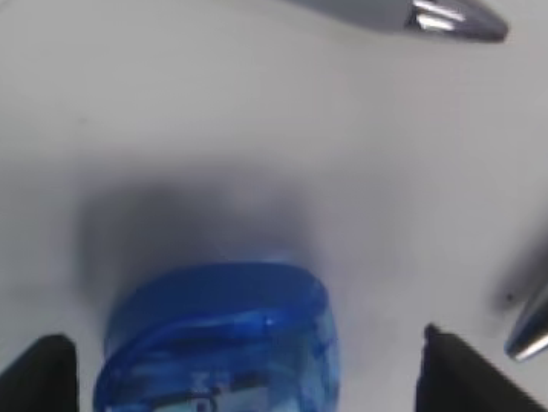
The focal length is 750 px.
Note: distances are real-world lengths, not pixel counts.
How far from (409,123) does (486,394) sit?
0.145ft

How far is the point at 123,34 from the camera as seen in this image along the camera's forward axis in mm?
112

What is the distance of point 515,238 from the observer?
0.435ft

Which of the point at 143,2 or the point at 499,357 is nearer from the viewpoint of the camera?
the point at 143,2

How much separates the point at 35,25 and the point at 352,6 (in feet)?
0.153

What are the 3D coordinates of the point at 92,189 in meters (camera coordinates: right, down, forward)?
(-0.030, -0.003, 0.122)

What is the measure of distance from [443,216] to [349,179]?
0.058ft

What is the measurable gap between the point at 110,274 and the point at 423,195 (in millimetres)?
55

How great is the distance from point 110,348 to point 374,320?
47 millimetres

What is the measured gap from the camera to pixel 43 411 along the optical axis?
100mm

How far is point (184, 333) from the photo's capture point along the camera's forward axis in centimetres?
11.5

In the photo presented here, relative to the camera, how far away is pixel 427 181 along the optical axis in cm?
12.7

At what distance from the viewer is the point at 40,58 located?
0.112m

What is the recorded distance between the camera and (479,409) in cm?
9.6

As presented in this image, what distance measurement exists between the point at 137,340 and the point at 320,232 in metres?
0.036

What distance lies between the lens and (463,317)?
0.454 feet

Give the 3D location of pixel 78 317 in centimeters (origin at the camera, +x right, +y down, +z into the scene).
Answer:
(-3.4, 2.0, 13.2)

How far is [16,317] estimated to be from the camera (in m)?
0.131

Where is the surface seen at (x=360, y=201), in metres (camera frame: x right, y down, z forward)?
(0.014, -0.001, 0.127)

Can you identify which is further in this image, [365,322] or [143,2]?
[365,322]
